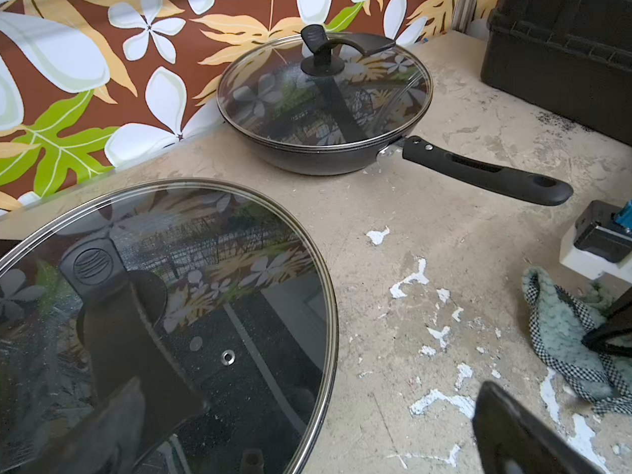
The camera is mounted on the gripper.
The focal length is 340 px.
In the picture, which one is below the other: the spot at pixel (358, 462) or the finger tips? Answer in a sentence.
The spot at pixel (358, 462) appears below the finger tips in the picture.
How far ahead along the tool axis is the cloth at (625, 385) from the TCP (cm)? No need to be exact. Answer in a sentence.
To be level with the cloth at (625, 385), the gripper must still advance 13 centimetres.
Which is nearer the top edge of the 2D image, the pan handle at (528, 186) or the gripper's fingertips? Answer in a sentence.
The pan handle at (528, 186) is closer to the top edge than the gripper's fingertips.
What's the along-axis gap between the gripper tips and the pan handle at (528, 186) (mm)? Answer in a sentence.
Along the gripper's pointing direction, the pan handle at (528, 186) lies ahead of the fingertips by 208 millimetres.
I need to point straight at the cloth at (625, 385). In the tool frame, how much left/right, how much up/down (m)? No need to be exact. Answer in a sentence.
To line the gripper up with the cloth at (625, 385) in its own frame, it should move 0.27 metres right and 0.16 metres down.
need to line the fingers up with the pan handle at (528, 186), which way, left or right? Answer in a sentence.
From the hand's current position, the pan handle at (528, 186) is to the right.
